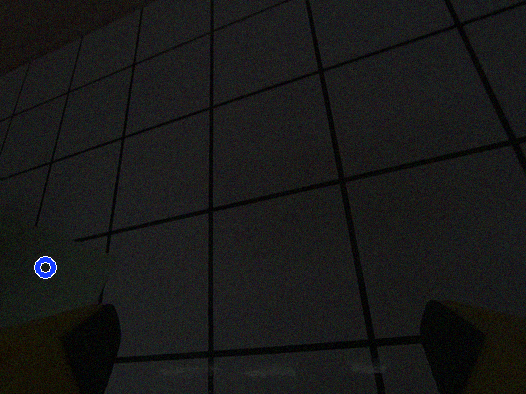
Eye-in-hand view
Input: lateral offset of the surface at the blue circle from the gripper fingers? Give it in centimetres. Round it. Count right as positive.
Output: -20
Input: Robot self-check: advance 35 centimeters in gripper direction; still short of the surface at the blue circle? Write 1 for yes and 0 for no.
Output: 0
